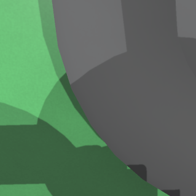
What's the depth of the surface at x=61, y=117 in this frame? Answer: 0.149 metres
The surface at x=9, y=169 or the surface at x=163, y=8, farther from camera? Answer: The surface at x=9, y=169
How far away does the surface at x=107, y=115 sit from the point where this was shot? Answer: 0.131 metres
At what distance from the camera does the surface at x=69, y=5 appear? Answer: 0.116 metres
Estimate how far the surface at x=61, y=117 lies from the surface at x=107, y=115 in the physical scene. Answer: 0.023 metres
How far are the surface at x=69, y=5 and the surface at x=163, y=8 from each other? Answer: 0.027 metres
